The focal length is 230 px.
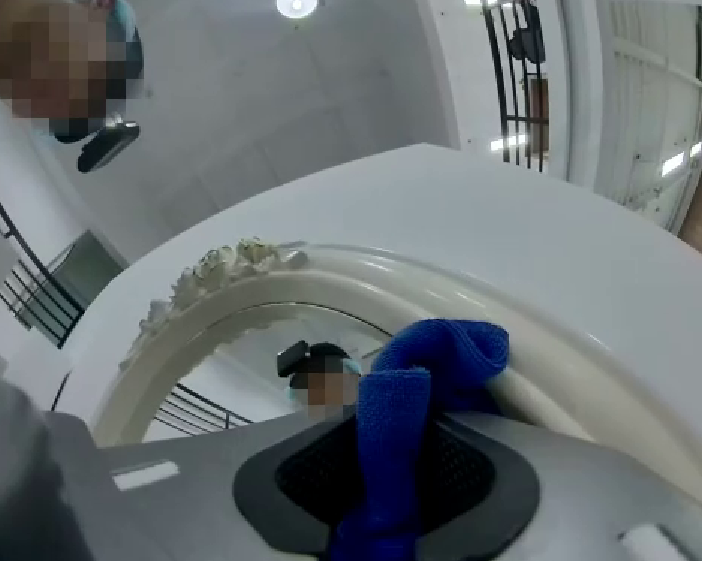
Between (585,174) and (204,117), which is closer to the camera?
(585,174)

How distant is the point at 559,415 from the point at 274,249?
0.252 meters

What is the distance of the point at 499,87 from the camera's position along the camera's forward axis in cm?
187.0

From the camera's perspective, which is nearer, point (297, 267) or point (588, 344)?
point (588, 344)

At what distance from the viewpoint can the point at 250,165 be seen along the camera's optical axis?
323.4cm

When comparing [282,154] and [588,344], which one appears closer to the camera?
[588,344]

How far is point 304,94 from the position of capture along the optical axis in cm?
273.7

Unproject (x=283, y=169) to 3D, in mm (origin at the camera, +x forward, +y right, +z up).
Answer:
(3379, -1088, 1722)

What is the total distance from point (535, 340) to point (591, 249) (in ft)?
0.508

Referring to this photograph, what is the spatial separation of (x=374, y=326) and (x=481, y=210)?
0.201 meters

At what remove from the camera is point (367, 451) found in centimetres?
7.6

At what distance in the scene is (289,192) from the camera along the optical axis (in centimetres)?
72.2

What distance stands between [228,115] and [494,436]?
3967 millimetres

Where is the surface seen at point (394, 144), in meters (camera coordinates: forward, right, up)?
(3.401, 0.656, 2.270)

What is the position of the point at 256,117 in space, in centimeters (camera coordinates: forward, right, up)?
(280.1, -140.6, 229.0)

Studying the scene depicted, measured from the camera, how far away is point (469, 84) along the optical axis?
2.608 m

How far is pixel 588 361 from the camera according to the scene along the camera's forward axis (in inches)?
2.26

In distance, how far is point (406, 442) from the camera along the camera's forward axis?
0.074 m

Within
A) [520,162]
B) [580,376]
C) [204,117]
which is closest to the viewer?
[580,376]

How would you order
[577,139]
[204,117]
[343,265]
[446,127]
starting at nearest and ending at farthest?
1. [343,265]
2. [577,139]
3. [204,117]
4. [446,127]

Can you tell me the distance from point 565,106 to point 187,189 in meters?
4.755

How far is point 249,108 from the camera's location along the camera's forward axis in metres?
2.695

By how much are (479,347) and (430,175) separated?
390mm
